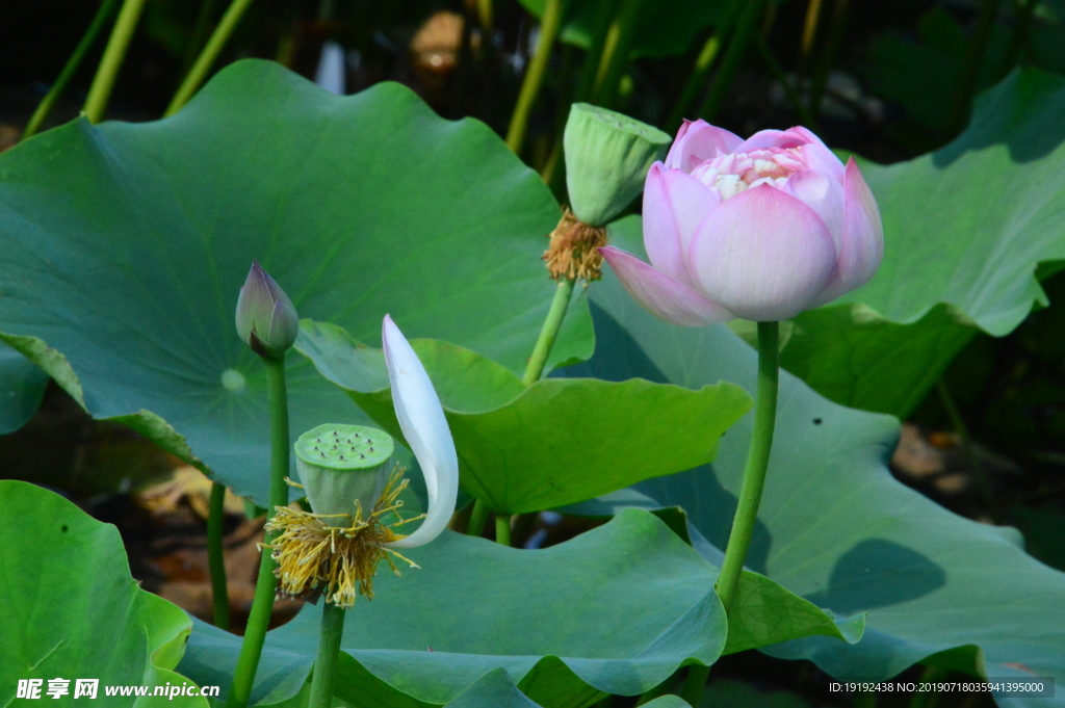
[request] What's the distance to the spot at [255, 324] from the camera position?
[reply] Close to 77.1 cm.
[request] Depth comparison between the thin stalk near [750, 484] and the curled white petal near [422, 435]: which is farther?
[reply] It's the thin stalk.
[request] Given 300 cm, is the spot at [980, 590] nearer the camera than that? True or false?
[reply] true
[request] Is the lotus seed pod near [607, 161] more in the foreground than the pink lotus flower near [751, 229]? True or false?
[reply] false
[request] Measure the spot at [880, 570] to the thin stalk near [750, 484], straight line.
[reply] Somewhere around 39.4 cm.
